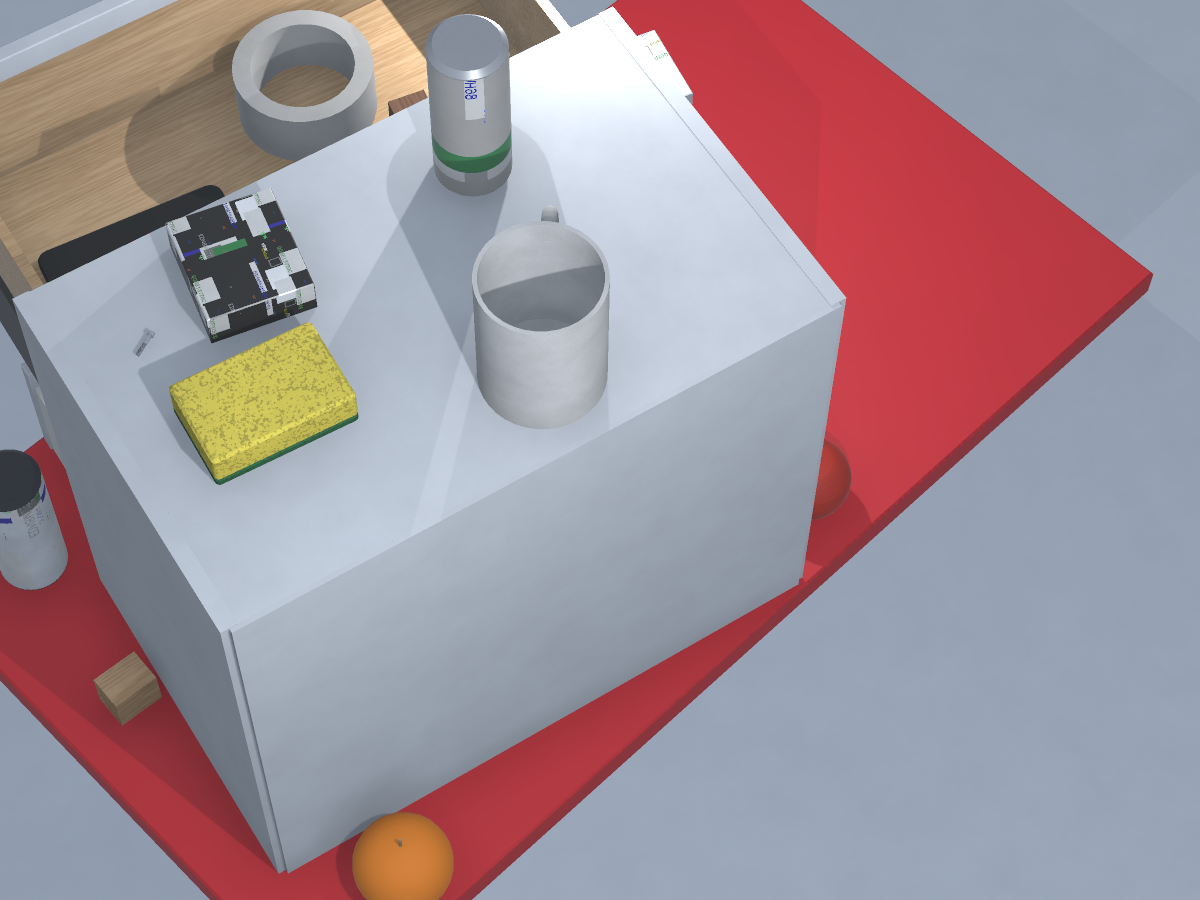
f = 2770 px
width (the box near column 241, row 265) ... 0.08 metres
width of the block near column 127, row 688 ... 0.04 metres
the can near column 470, row 104 width estimate ... 0.05 metres
the sponge near column 264, row 403 width across ... 0.07 metres
the sponge near column 264, row 403 length ... 0.10 metres
